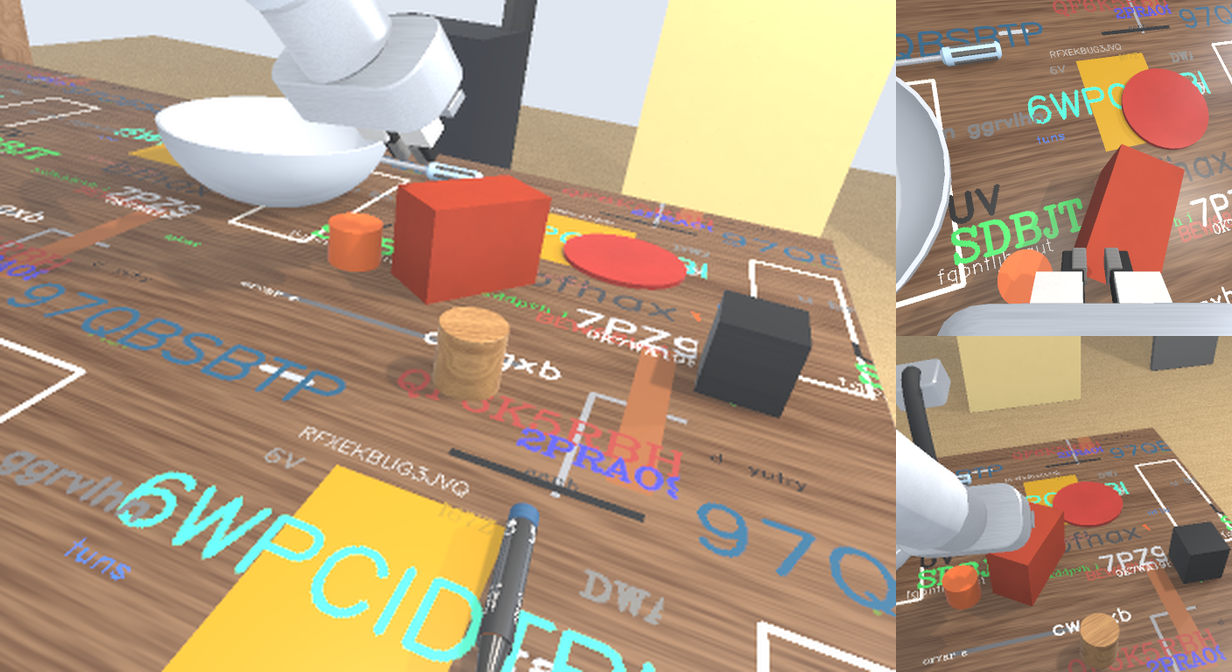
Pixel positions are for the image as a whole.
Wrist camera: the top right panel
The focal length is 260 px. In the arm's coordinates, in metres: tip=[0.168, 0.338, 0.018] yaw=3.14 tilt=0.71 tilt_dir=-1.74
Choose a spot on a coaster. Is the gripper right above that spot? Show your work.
Coaster: pixel (1165, 109)
Where the gripper would land if lowered straight down: (1088, 256)
Offset right in the image ≈ 0.098 m
Offset up in the image ≈ 0.151 m
Image right, in the arm's axes = (cos(yaw), sin(yaw)) = (cos(3.14), sin(3.14)) = (-1.000, 0.002)
Image up, in the arm's axes = (-sin(yaw), cos(yaw)) = (-0.002, -1.000)
Move = offset right × image right + offset up × image up = 0.098 × (-1.000, 0.002) + 0.151 × (-0.002, -1.000) = (-0.098, -0.151) m
Target = tip + move = (0.168, 0.338) + (-0.098, -0.151) = (0.070, 0.187) m
Length of the move = √((-0.098)² + (-0.151)²) = 0.180 m
Lined up (within 0.02 m)? 0.180 ≥ 0.02, so no
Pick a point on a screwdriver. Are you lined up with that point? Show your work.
Screwdriver: pixel (954, 55)
Where the gripper would land if lowered straight down: (1088, 256)
Offset right in the image ≈ -0.118 m
Offset up in the image ≈ 0.182 m
Image right, in the arm's axes = (cos(yaw), sin(yaw)) = (cos(3.14), sin(3.14)) = (-1.000, 0.002)
Image up, in the arm's axes = (-sin(yaw), cos(yaw)) = (-0.002, -1.000)
Move = offset right × image right + offset up × image up = -0.118 × (-1.000, 0.002) + 0.182 × (-0.002, -1.000) = (0.118, -0.182) m
Target = tip + move = (0.168, 0.338) + (0.118, -0.182) = (0.286, 0.156) m
Length of the move = √(0.118² + (-0.182)²) = 0.217 m
Lined up (within 0.02 m)? 0.217 ≥ 0.02, so no
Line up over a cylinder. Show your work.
Cylinder: pixel (1020, 275)
Where the gripper would land if lowered straight down: (1088, 256)
Offset right in the image ≈ -0.042 m
Offset up in the image ≈ -0.012 m
Image right, in the arm's axes = (cos(yaw), sin(yaw)) = (cos(3.14), sin(3.14)) = (-1.000, 0.002)
Image up, in the arm's axes = (-sin(yaw), cos(yaw)) = (-0.002, -1.000)
Move = offset right × image right + offset up × image up = -0.042 × (-1.000, 0.002) + (-0.012) × (-0.002, -1.000) = (0.042, 0.012) m
Target = tip + move = (0.168, 0.338) + (0.042, 0.012) = (0.210, 0.350) m
Length of the move = √(0.042² + 0.012²) = 0.044 m
Lined up already (within 0.02 m)? 0.044 ≥ 0.02, so no
